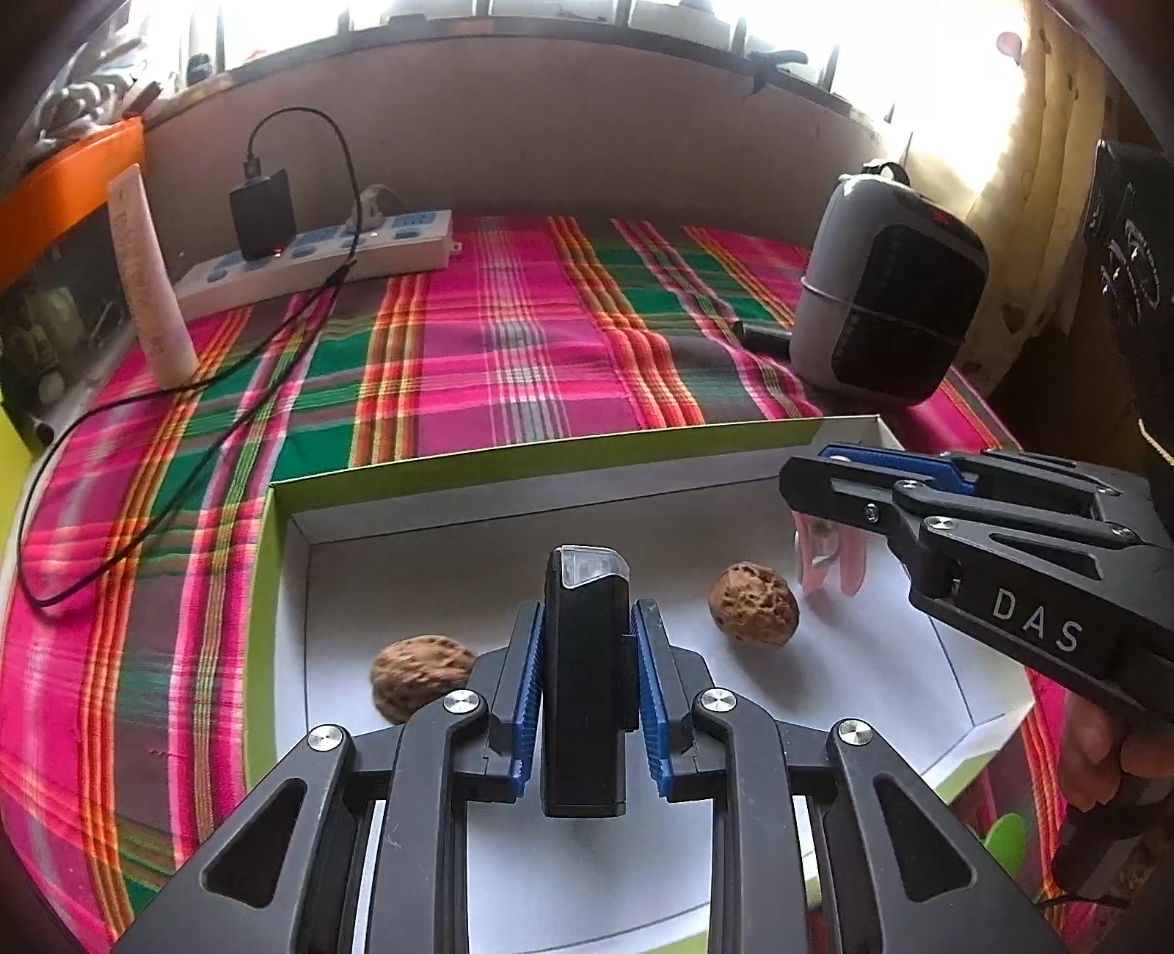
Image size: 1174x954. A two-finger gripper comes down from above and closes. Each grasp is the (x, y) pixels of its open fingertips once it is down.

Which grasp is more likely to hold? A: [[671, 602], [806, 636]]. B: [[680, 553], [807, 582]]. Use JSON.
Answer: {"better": "A", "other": "slips"}

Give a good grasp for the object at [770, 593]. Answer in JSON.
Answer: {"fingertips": [[671, 568], [812, 670]]}

